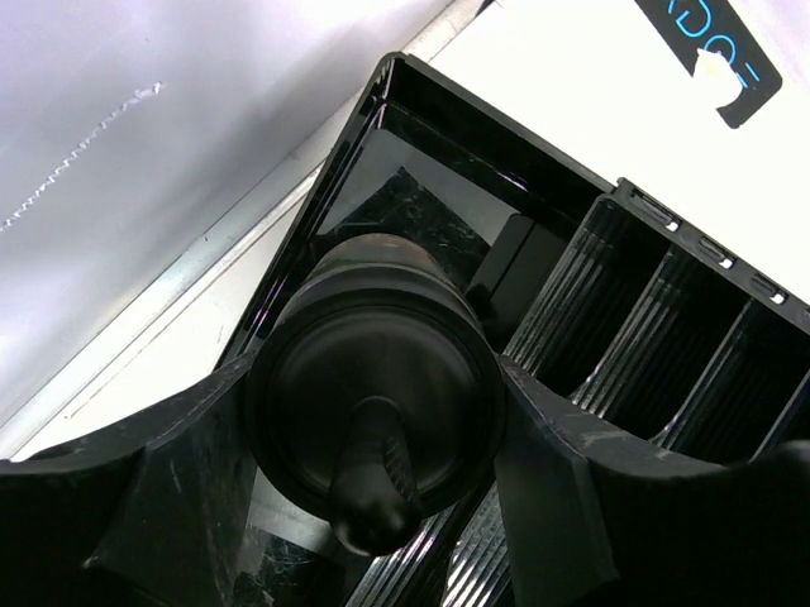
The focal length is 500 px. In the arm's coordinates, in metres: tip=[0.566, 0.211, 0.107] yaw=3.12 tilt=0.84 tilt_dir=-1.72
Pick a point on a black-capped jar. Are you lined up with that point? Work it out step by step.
Black-capped jar: pixel (373, 367)
Where the gripper would land if lowered straight down: (377, 364)
Gap right in the image ≈ -0.006 m
Gap up in the image ≈ 0.007 m
Image right, in the arm's axes = (cos(yaw), sin(yaw)) = (cos(3.12), sin(3.12)) = (-1.000, 0.022)
Image up, in the arm's axes = (-sin(yaw), cos(yaw)) = (-0.022, -1.000)
Move = gap right · image right + gap up · image up = -0.006 · (-1.000, 0.022) + 0.007 · (-0.022, -1.000) = (0.006, -0.007) m
New position = tip + move = (0.566, 0.211) + (0.006, -0.007) = (0.572, 0.204) m
Distance to move = √(0.006² + (-0.007)²) = 0.009 m
Lined up (within 0.02 m)? 0.009 < 0.02, so yes
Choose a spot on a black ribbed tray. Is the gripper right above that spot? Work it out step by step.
Black ribbed tray: pixel (506, 139)
Where the gripper would land if lowered straight down: (377, 364)
Gap right in the image ≈ 0.050 m
Gap up in the image ≈ 0.078 m
Image right, in the arm's axes = (cos(yaw), sin(yaw)) = (cos(3.12), sin(3.12)) = (-1.000, 0.022)
Image up, in the arm's axes = (-sin(yaw), cos(yaw)) = (-0.022, -1.000)
Move = gap right · image right + gap up · image up = 0.050 · (-1.000, 0.022) + 0.078 · (-0.022, -1.000) = (-0.052, -0.077) m
New position = tip + move = (0.566, 0.211) + (-0.052, -0.077) = (0.514, 0.134) m
Distance to move = √((-0.052)² + (-0.077)²) = 0.093 m
Lined up (within 0.02 m)? 0.093 ≥ 0.02, so no
